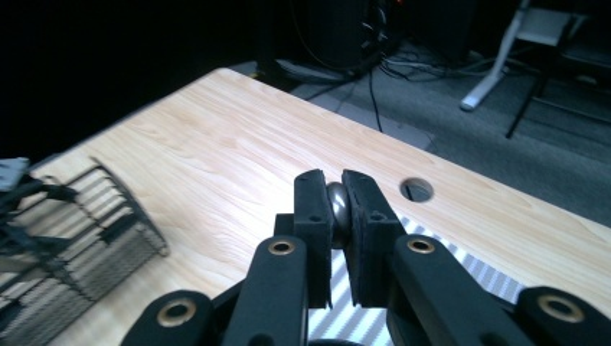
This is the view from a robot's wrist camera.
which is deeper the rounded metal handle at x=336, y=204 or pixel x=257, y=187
pixel x=257, y=187
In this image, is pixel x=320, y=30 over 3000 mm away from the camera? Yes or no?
no
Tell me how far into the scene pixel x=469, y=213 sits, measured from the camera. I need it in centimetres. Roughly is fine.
43 cm
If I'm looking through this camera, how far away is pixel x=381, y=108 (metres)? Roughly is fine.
1.68 m
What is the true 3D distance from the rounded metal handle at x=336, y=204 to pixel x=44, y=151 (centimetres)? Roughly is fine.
173 cm
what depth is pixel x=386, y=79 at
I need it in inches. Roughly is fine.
73 in
